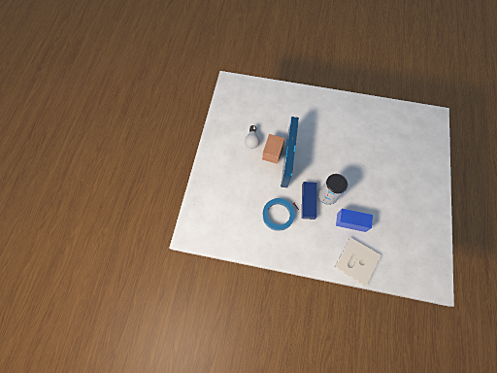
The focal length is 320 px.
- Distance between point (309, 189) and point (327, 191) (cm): 8.7 cm
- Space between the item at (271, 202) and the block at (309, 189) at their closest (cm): 2.5 cm
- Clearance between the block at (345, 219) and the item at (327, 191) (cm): 3.3 cm
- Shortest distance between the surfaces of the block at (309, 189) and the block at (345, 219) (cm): 6.9 cm
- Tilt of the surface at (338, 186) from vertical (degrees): 89°
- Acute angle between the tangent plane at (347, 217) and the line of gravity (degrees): 89°
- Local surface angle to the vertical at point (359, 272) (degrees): 90°
